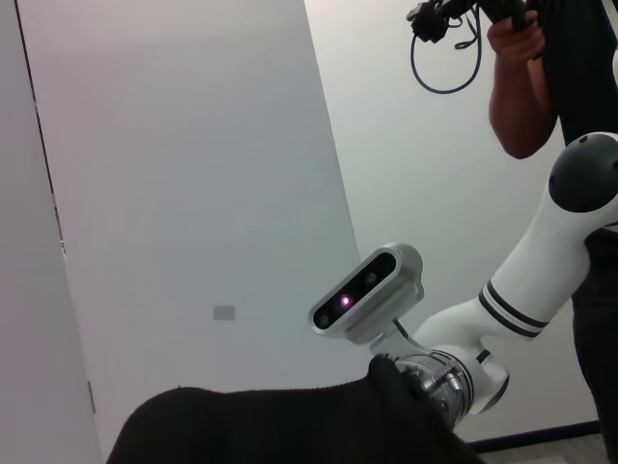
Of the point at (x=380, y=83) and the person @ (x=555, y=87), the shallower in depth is the person @ (x=555, y=87).
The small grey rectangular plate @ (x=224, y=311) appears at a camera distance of 81.2 centimetres.
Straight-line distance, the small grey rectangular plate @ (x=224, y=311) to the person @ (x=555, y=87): 57.7 centimetres.
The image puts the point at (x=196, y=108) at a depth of 82.8 centimetres.
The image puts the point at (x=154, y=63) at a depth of 83.1 centimetres.
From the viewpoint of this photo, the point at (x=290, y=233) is 82.2 centimetres away.
